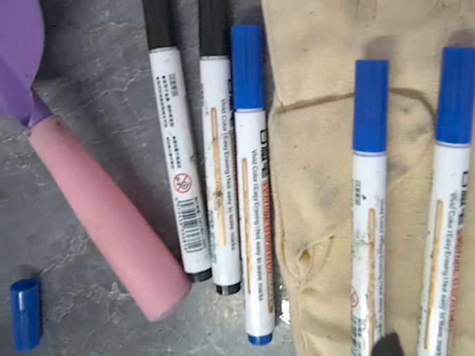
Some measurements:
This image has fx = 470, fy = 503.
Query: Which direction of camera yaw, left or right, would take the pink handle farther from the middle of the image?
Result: right
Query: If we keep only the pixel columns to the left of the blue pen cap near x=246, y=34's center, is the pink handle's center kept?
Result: yes
